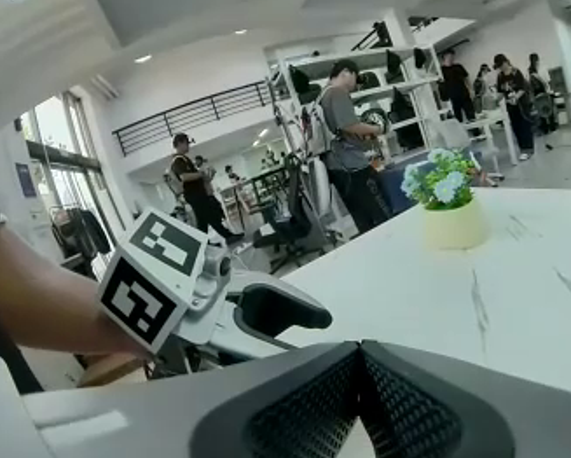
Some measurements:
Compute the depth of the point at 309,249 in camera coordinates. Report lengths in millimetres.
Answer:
Approximately 2894 mm
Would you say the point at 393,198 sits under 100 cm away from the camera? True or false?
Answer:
False
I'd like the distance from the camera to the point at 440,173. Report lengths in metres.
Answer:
Approximately 0.426 m
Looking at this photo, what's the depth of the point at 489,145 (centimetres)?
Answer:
Approximately 238.3 cm
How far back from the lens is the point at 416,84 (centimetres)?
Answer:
Approximately 253.8 cm
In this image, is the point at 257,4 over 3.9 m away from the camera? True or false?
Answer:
False
